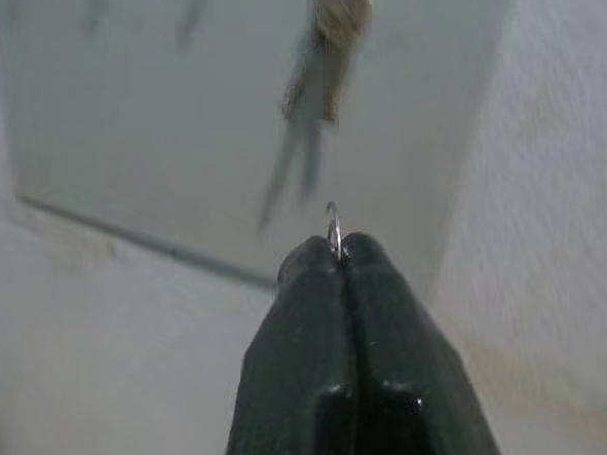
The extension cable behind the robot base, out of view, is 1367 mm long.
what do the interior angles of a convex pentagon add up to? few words 540 degrees
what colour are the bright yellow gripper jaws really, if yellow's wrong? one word Black
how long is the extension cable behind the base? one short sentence The extension cable is 1367 mm long.
How far does the spot at (104, 288) lie from the point of view of this shot? roughly 276 mm
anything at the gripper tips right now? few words a small, thin, curved piece of metal
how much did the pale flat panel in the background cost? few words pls can't tell from the photo
